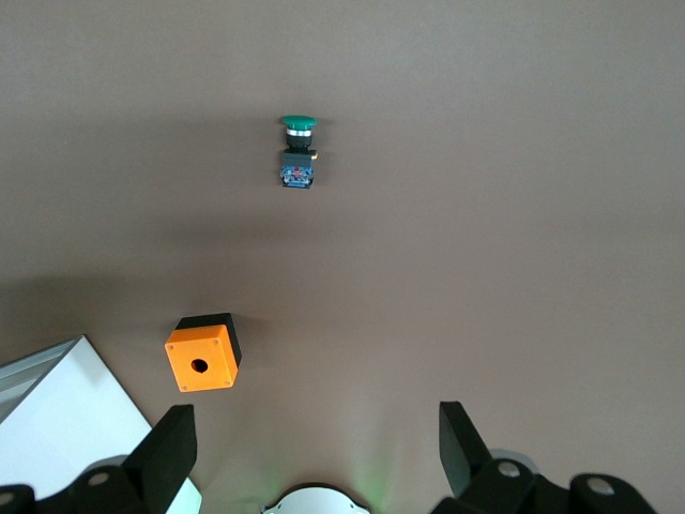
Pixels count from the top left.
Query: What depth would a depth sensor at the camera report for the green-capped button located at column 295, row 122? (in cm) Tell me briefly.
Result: About 45.2 centimeters.
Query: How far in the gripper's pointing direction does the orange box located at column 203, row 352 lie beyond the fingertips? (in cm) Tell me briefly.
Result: Approximately 35.2 centimeters.
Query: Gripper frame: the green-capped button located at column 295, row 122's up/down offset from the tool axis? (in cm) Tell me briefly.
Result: 17.4 centimeters up in the wrist view.
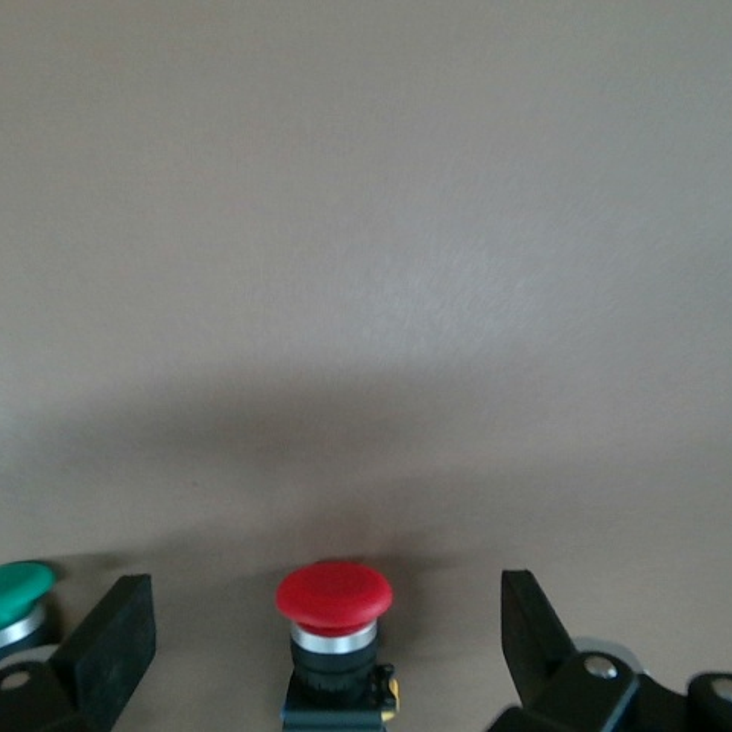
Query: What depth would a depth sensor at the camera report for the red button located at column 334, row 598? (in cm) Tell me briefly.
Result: About 19.4 centimeters.
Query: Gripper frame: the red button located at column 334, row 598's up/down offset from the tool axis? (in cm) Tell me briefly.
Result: 2.0 centimeters down in the wrist view.
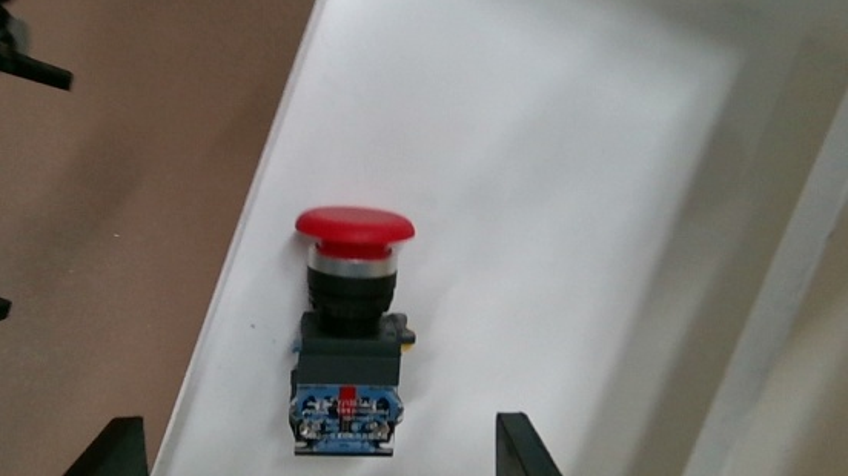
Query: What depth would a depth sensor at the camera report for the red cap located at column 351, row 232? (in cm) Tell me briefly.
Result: About 18.2 centimeters.
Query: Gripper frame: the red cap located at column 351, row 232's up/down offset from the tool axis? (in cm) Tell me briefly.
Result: 5.0 centimeters up in the wrist view.
